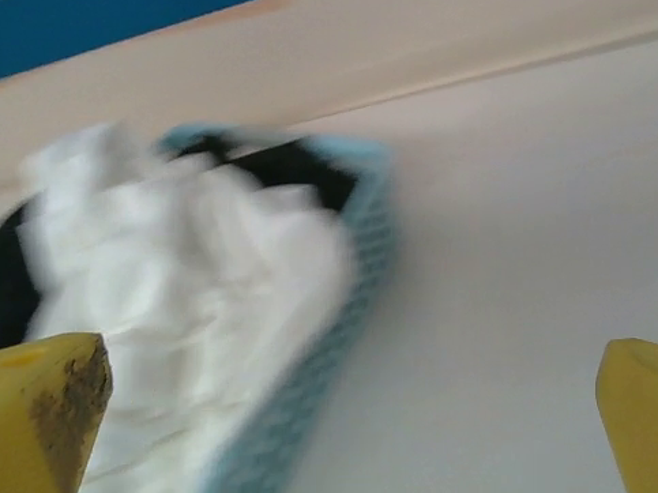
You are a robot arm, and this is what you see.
Which side of the photo is the white cloth located at (207, 275) on, right or left? left
To group a napkin with the white cloth located at (207, 275), which side of the photo, left or right, should it be placed on? left
